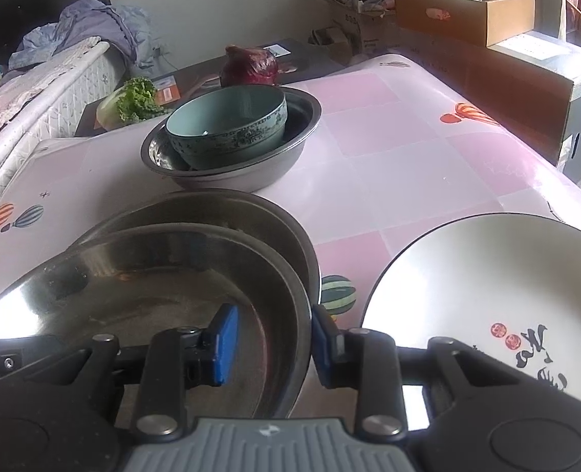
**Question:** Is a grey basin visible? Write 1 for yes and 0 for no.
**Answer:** 1

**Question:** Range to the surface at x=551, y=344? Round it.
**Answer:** 7 inches

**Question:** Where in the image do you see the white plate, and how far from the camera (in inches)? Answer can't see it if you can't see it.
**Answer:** x=518, y=310, 8 inches

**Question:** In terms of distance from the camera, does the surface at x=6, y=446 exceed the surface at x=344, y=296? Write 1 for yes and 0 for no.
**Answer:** 0

